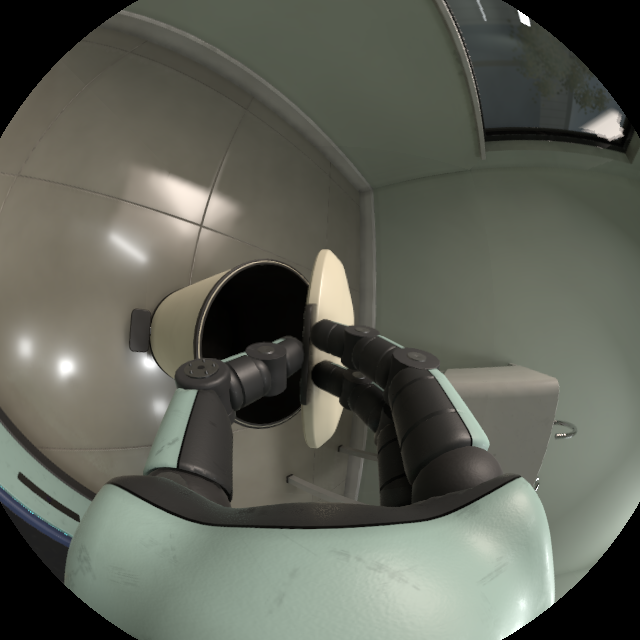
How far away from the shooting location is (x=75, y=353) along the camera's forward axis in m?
0.263

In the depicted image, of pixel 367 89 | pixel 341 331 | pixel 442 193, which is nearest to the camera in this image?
pixel 341 331

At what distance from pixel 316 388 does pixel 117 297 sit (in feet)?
1.665

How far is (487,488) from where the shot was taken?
0.97 inches

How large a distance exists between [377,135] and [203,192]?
0.918 m

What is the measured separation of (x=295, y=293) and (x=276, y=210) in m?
0.529

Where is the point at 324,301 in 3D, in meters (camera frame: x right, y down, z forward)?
(0.004, -0.015, 0.177)

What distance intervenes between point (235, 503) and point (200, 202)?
0.995 m

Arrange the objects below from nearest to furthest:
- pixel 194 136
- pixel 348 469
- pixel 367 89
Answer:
pixel 194 136, pixel 367 89, pixel 348 469

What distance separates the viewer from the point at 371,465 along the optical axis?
3.654 feet

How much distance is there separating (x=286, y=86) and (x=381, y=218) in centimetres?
94.9

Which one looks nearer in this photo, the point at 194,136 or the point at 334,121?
the point at 194,136

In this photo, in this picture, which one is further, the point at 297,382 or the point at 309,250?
the point at 309,250

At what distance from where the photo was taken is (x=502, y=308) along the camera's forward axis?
81.6cm

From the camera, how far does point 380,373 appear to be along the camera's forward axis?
9.9cm

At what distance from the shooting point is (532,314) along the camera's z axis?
28.04 inches

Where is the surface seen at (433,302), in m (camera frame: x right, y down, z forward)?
(0.585, -0.090, 1.040)

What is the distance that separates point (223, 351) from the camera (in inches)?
22.40

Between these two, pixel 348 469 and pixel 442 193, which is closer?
pixel 442 193

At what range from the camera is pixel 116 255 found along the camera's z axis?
0.344 metres

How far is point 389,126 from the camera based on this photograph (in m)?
0.762

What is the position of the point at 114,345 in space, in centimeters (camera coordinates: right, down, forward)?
(-46.5, 5.8, 34.7)

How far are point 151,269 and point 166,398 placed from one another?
324 millimetres
